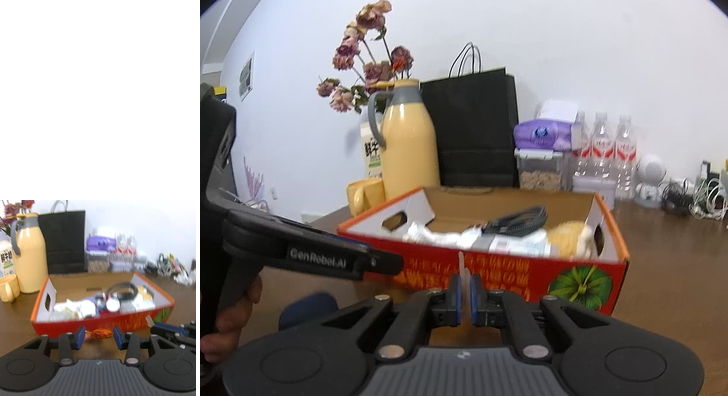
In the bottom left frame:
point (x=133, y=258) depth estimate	64.8 cm
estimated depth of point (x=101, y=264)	52.7 cm
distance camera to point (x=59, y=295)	37.7 cm
